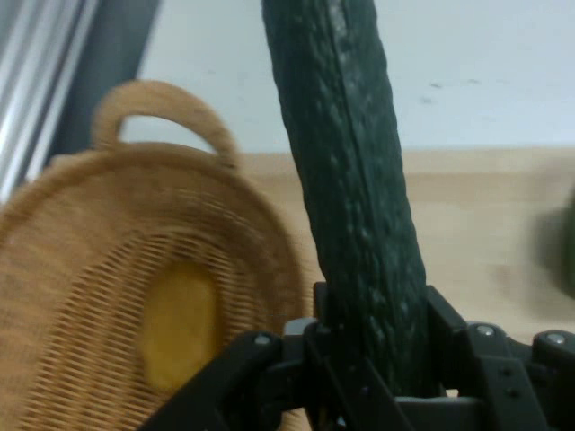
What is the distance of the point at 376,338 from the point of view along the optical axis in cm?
14.1

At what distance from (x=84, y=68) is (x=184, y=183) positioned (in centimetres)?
23.1

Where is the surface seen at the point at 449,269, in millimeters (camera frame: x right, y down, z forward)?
(114, 39, 385)

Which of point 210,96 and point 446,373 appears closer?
point 446,373

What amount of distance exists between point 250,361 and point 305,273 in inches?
8.74

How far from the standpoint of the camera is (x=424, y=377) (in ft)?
0.479

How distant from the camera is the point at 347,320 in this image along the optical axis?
144 mm

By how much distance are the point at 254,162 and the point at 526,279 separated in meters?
0.217

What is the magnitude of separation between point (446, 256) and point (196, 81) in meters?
0.255

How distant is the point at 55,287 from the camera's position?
411 mm

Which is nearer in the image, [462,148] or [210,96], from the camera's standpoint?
[462,148]

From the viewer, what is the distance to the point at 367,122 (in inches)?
5.51

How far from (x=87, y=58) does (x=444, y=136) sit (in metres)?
0.354

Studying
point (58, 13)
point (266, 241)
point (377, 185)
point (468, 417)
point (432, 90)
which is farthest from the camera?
point (58, 13)

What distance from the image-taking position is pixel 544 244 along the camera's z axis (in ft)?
1.248

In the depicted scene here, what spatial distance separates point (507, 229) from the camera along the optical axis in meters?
0.387

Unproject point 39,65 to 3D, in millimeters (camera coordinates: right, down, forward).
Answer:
(-240, -145, 532)

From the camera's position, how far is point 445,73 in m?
0.432

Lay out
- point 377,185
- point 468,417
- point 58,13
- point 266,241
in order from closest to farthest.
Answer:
point 468,417
point 377,185
point 266,241
point 58,13

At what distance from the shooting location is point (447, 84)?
0.429m

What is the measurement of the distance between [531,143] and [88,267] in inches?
13.51

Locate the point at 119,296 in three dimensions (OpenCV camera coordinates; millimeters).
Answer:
(-126, 61, 408)

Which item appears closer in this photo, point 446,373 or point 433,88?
point 446,373
